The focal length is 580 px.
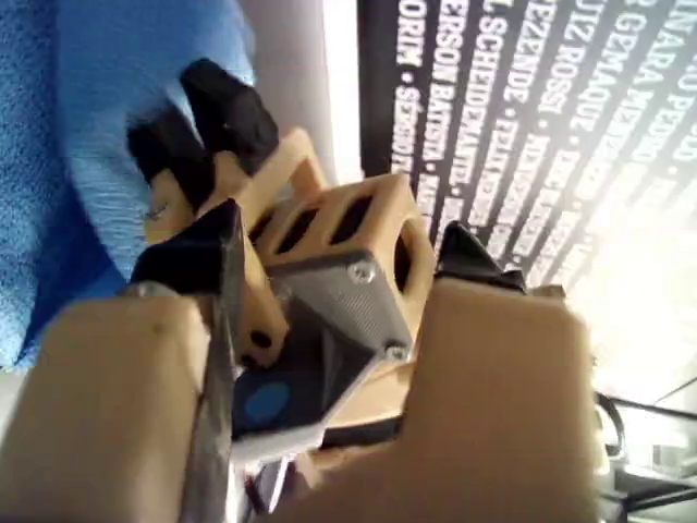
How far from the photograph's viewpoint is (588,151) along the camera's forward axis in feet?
2.40

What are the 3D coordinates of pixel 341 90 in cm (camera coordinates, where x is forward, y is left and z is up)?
(62.3, -2.2, 19.5)

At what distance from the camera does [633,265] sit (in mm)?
927

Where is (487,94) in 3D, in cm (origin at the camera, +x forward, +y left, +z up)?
(69.0, -20.1, 21.3)

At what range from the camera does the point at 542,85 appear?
0.66 metres

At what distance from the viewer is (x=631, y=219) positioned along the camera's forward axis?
2.706 feet

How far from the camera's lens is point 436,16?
612 millimetres

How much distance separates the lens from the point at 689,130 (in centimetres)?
65.5

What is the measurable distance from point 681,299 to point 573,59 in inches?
22.57

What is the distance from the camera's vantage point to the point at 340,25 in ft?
1.82

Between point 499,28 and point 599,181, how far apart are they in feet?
0.94

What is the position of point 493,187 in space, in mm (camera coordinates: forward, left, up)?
(850, -257, 122)

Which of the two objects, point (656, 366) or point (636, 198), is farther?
point (656, 366)

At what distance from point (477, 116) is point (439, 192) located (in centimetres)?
18.6

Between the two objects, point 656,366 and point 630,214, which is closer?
point 630,214

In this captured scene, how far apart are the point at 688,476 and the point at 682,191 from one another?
1081mm

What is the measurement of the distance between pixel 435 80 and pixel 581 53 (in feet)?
0.54

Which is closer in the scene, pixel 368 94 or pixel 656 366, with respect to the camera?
pixel 368 94

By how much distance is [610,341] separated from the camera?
3.923 feet

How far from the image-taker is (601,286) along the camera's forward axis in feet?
3.31

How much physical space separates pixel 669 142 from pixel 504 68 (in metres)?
0.22
